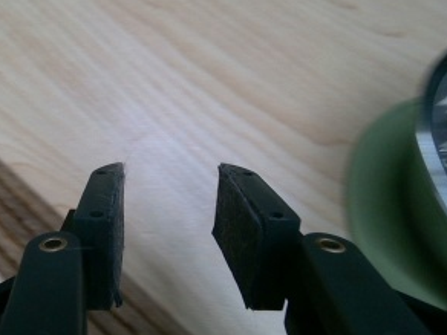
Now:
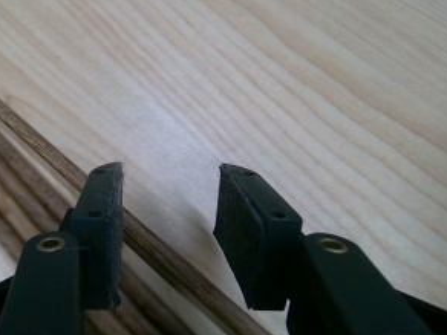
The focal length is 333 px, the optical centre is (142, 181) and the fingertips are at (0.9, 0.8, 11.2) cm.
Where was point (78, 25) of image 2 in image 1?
[17, 46]
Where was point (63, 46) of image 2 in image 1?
[4, 63]
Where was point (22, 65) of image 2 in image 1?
out of view
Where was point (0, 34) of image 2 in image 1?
out of view
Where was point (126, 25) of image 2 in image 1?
[57, 44]
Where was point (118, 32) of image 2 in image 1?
[50, 51]
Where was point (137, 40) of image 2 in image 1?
[65, 57]
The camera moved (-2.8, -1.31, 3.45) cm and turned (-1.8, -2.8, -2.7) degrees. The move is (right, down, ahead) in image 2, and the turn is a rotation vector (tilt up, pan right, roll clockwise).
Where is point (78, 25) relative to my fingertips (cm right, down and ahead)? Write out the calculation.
Same point in image 1: (17, 46)
Lens distortion: small
Corrected for the turn = (17, 46) rotated by (1.8, 2.8, 2.7) degrees = (40, 31)
Disparity in x = 40 - 78 = -38 px
Pixels from centre = 40 - 142 = -102 px
Depth = (focal length * move right - pixels from centre * move ahead) / disparity = (333 * (-2.8) - (-102) * 3.45) / (-38) = (-932.4 - (-351.9)) / (-38) = -580.5 / (-38) = 15.3 cm
Right of the camera = (x - centre x) * depth / focal length = (78 - 142) * 15.3 / 333 = -2.9 cm
Down from the camera = (y - centre y) * depth / focal length = (25 - 181) * 15.3 / 333 = -7.2 cm
Offset = (right, down, depth) - fingertips = (-2.9, -7.2, 15.3) - (0.9, 0.8, 11.2) = (-3.8, -8.0, 4.1) cm
Would the fingertips close on that exact spot? no
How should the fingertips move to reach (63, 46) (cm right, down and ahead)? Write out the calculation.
Same point in image 1: (4, 63)
Lens distortion: small
Corrected for the turn = (4, 63) rotated by (1.8, 2.8, 2.7) degrees = (27, 47)
Disparity in x = 27 - 63 = -36 px
Pixels from centre = 27 - 142 = -115 px
Depth = (focal length * move right - pixels from centre * move ahead) / disparity = (333 * (-2.8) - (-115) * 3.45) / (-36) = (-932.4 - (-396.75)) / (-36) = -535.65 / (-36) = 14.9 cm
Right of the camera = (x - centre x) * depth / focal length = (63 - 142) * 14.9 / 333 = -3.5 cm
Down from the camera = (y - centre y) * depth / focal length = (46 - 181) * 14.9 / 333 = -6.0 cm
Offset = (right, down, depth) - fingertips = (-3.5, -6.0, 14.9) - (0.9, 0.8, 11.2) = (-4.4, -6.8, 3.7) cm
Would the fingertips close on that exact spot? no
